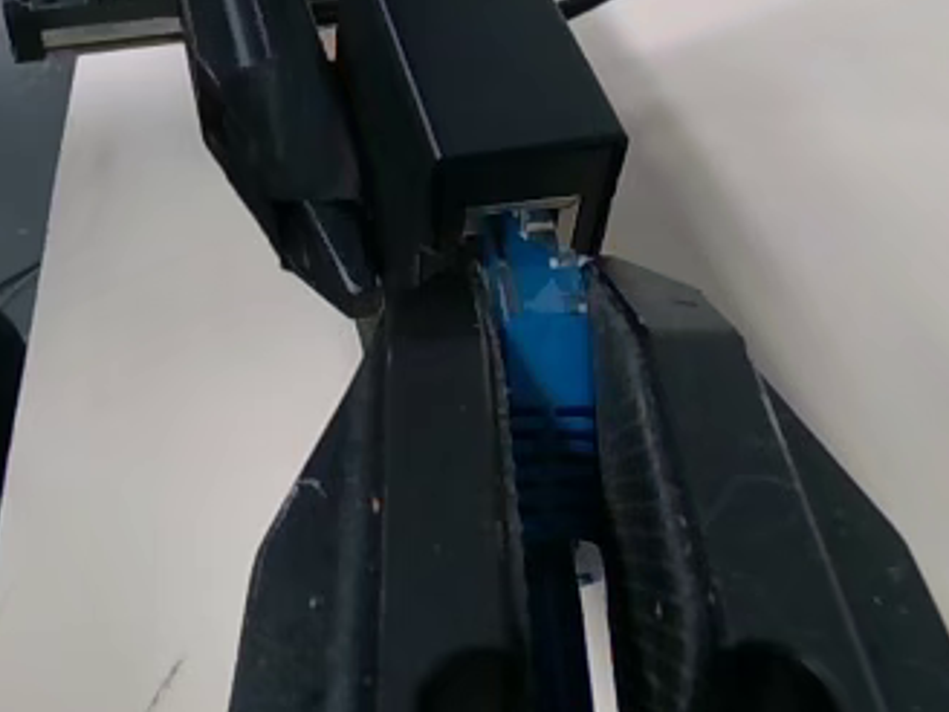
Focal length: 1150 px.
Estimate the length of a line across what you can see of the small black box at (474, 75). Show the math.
Physical size ≈ 2.7 cm
Edges: (353, 101), (582, 52)
Size in the image = √((582 − 353)² + (101 − 52)²) = 234 px
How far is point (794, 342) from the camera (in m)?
0.219
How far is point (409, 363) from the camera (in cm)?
7.6
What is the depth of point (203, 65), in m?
0.143
